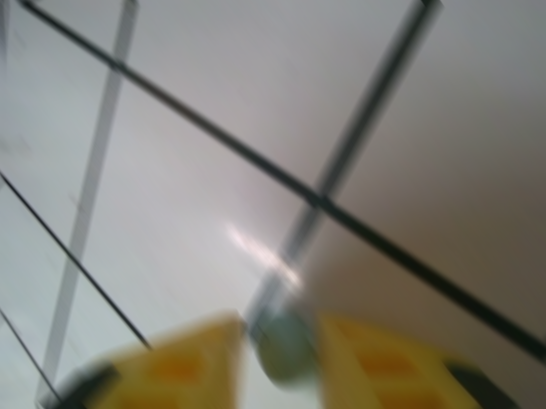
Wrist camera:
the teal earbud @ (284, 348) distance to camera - 94 mm
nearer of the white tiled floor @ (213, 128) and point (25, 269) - The white tiled floor @ (213, 128)
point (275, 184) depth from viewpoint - 101 mm
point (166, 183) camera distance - 127 mm
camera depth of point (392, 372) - 72 mm
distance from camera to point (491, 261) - 74 mm
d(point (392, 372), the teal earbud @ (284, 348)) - 32 mm
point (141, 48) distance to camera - 124 mm
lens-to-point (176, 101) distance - 118 mm
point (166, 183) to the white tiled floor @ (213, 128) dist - 31 mm
